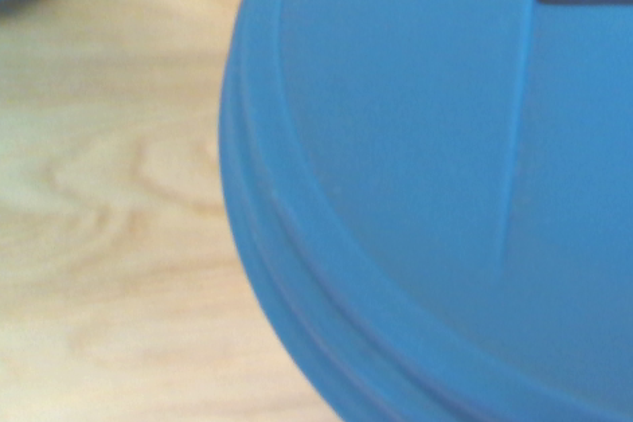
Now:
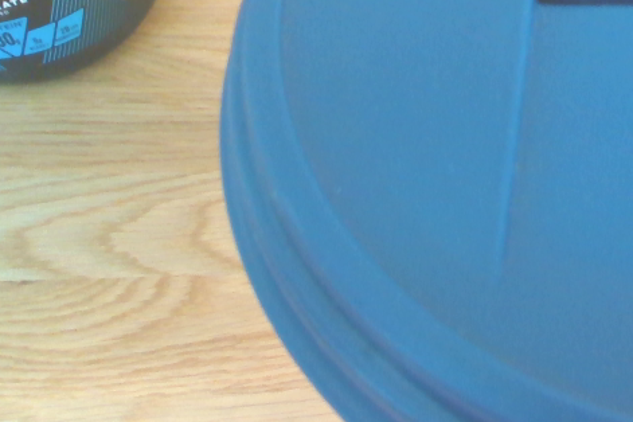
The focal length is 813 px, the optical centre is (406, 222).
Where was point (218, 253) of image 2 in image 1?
[157, 188]
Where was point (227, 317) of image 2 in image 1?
[167, 249]
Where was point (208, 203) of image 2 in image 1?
[149, 140]
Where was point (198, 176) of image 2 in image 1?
[137, 113]
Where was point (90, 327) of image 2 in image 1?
[35, 259]
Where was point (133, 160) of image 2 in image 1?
[73, 98]
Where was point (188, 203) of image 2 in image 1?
[128, 140]
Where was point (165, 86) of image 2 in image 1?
[104, 24]
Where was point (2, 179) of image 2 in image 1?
out of view
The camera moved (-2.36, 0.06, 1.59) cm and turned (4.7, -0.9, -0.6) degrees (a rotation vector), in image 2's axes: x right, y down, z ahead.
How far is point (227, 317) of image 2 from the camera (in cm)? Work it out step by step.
Same point in image 1: (167, 249)
Lens distortion: small
Corrected for the turn = (167, 249) rotated by (-4.7, 0.9, 0.6) degrees = (179, 313)
Disparity in x = 179 - 227 = -48 px
Pixels from centre = 179 - 406 = -227 px
Depth = (focal length * move right - pixels from centre * move ahead) / disparity = (813 * (-2.36) - (-227) * 1.59) / (-48) = (-1918.68 - (-360.93)) / (-48) = -1557.75 / (-48) = 32.5 cm
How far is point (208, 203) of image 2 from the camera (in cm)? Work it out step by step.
Same point in image 1: (149, 140)
Lens distortion: small
Corrected for the turn = (149, 140) rotated by (-4.7, 0.9, 0.6) degrees = (165, 205)
Disparity in x = 165 - 208 = -43 px
Pixels from centre = 165 - 406 = -241 px
Depth = (focal length * move right - pixels from centre * move ahead) / disparity = (813 * (-2.36) - (-241) * 1.59) / (-43) = (-1918.68 - (-383.19)) / (-43) = -1535.49 / (-43) = 35.7 cm
